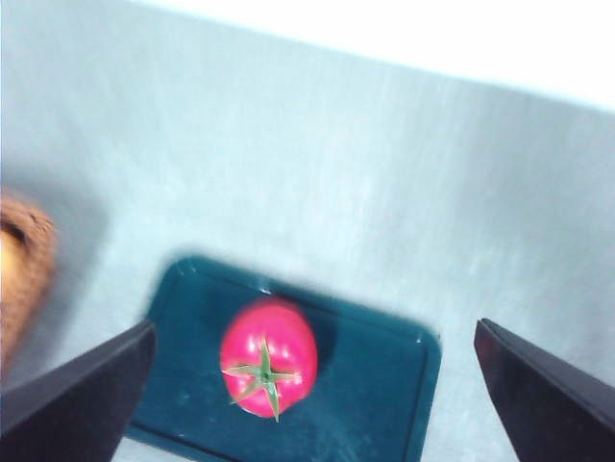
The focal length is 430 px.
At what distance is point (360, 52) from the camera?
0.49 metres

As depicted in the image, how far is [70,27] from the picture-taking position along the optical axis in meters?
0.50

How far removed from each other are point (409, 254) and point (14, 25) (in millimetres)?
523

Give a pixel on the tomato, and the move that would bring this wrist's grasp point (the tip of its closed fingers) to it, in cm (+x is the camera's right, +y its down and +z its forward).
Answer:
[269,357], offset (-3.5, 6.6, 20.0)

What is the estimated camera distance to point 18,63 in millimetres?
489

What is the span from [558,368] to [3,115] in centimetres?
56.1

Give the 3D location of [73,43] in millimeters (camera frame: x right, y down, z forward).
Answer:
(-276, -212, 497)

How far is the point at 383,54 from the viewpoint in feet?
1.61

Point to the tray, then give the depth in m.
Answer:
(383, 385), 0.379 m

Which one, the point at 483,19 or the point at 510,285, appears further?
the point at 483,19

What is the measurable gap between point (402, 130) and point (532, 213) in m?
0.16

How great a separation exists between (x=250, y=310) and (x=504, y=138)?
0.32 metres

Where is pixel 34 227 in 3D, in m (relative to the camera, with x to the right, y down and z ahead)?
(-0.233, -0.002, 0.360)

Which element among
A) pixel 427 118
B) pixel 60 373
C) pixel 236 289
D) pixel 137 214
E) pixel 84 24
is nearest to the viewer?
pixel 60 373

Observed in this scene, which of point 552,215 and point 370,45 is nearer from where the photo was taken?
point 552,215

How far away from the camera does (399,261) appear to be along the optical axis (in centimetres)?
41.9

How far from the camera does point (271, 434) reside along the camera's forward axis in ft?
1.21

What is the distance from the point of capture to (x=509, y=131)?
0.46 m

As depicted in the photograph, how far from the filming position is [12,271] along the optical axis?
0.36 metres
